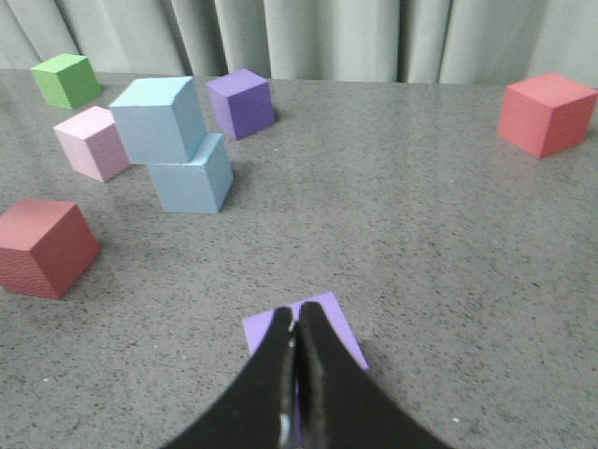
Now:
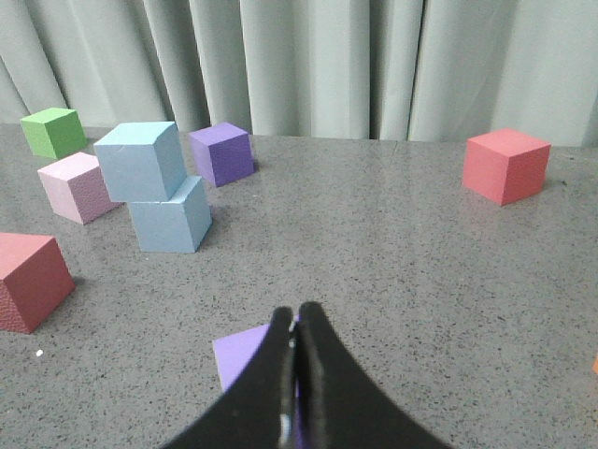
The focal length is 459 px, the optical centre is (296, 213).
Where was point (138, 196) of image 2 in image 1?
[158, 158]
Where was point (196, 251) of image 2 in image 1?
[219, 211]
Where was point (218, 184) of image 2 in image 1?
[238, 137]
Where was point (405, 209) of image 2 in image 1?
[436, 163]
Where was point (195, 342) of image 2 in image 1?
[223, 309]
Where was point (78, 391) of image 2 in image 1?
[111, 359]
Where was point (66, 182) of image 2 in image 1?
[83, 141]
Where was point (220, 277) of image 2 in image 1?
[244, 240]
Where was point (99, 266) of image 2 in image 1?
[123, 227]
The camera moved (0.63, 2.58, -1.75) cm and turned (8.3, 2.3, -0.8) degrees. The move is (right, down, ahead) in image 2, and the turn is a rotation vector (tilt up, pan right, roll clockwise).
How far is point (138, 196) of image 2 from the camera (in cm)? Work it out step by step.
In image 1: (158, 158)
Lens distortion: small
Without the rotation = (158, 158) rotated by (-8.3, -2.3, 0.8) degrees = (139, 222)
Parallax in y = 222 - 196 = 26 px
Pixels from centre = 222 - 213 = 9 px
Depth = (focal length · move down - pixels from centre · move ahead) / parallax = (459 · 2.58 - 9 · (-1.75)) / 26 = (1184.22 - (-15.75)) / 26 = 1199.97 / 26 = 46.2 cm
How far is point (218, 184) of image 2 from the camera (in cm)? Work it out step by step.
In image 1: (238, 137)
Lens distortion: small
Without the rotation = (238, 137) rotated by (-8.3, -2.3, 0.8) degrees = (221, 203)
Parallax in y = 203 - 184 = 19 px
Pixels from centre = 203 - 213 = -10 px
Depth = (focal length · move down - pixels from centre · move ahead) / parallax = (459 · 2.58 - (-10) · (-1.75)) / 19 = (1184.22 - 17.5) / 19 = 1166.72 / 19 = 61.4 cm
